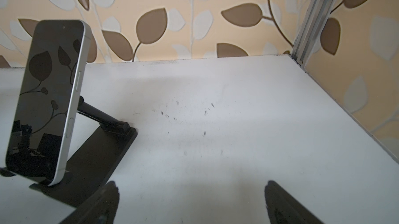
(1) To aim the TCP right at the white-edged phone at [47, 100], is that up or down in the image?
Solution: In the wrist camera frame, the gripper points at the white-edged phone at [47, 100] by going up.
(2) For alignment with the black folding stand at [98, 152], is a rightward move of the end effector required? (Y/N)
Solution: N
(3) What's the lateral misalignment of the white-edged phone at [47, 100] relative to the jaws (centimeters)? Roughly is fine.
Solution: The side offset from the fingertips to the white-edged phone at [47, 100] works out to 14 cm left.
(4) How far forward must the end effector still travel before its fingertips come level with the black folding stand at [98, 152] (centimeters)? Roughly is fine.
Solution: Only counting the approach direction, the black folding stand at [98, 152] is forward of the fingertip plane by 10 cm.
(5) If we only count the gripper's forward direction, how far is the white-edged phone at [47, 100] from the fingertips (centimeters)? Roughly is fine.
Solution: Only counting the approach direction, the white-edged phone at [47, 100] is forward of the fingertip plane by 7 cm.
